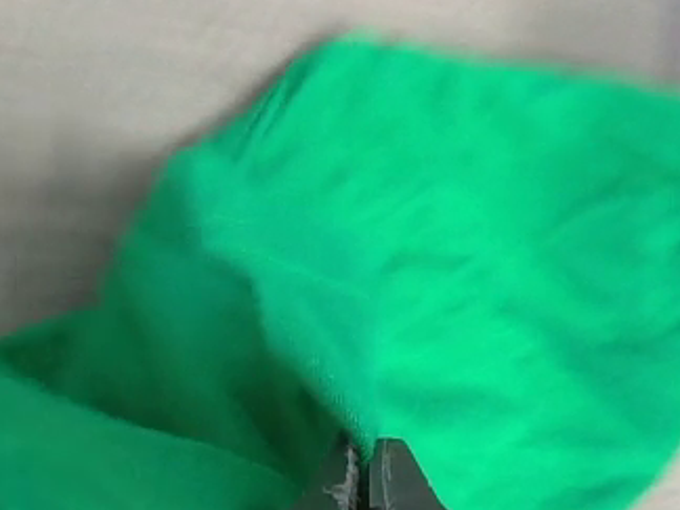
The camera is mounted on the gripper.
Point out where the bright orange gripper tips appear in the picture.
The gripper tips at the bottom edge are dark grey, not bright orange.
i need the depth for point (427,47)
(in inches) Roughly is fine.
roughly 14 in
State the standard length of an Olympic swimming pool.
50 metres
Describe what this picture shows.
A close-up from a gripper's camera shows crumpled bright green fabric on a pale greyish-beige surface, with the dark gripper tips at the bottom edge.
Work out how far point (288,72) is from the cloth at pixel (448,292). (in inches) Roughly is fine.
roughly 4 in
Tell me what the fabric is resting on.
The fabric is lying on a pale, greyish-beige surface.
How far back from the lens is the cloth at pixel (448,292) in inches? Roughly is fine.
roughly 14 in
